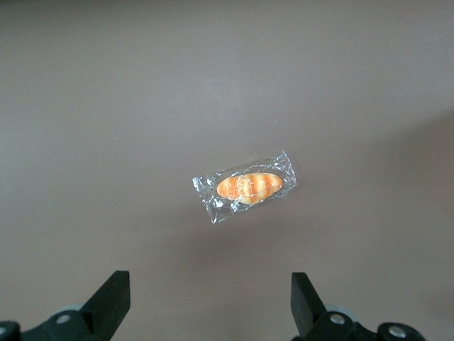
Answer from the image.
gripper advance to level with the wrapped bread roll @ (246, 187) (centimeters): 38.9
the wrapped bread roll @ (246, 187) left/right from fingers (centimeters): right: 5.0
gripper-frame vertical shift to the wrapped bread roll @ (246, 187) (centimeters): down: 3.8
